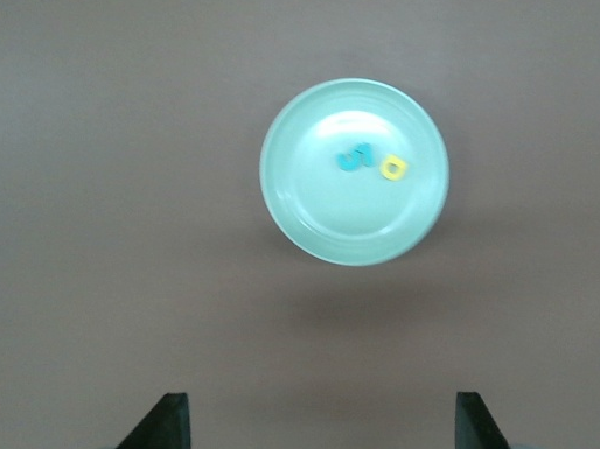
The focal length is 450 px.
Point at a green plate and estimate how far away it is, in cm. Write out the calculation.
Position in the image: (355, 156)
Edge pixels: (260, 172), (447, 172)
Size in the image = 447 − 260 = 187 px
Physical size ≈ 19.8 cm
Distance from the camera = focal length × physical size / size in the image = 450 × 19.8 / 187 = 47.6 cm
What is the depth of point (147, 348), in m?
0.556
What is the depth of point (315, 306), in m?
0.537
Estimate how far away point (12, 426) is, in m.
0.583
